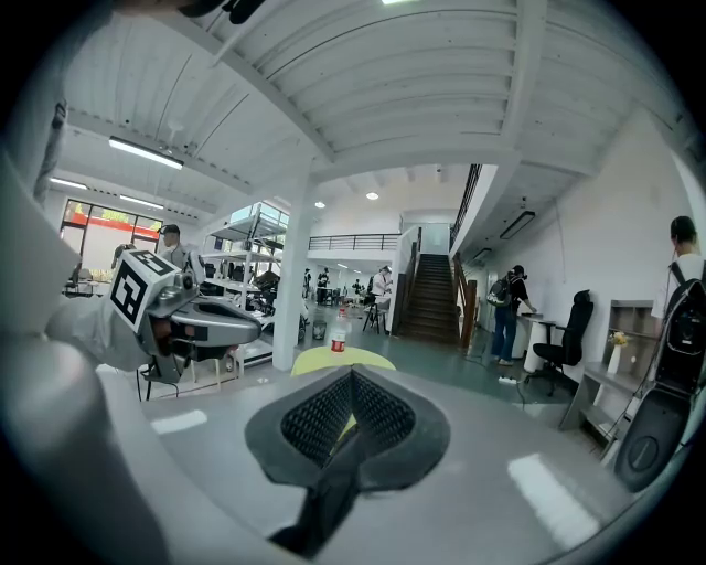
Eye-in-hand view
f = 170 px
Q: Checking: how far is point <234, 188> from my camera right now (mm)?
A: 2168 mm.
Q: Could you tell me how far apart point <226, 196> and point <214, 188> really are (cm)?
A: 35.0 cm.
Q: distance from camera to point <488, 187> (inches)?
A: 61.4 in.
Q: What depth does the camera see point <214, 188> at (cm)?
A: 238.2 cm.
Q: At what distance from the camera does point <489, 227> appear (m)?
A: 2.818 m.
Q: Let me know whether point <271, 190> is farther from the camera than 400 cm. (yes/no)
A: No.
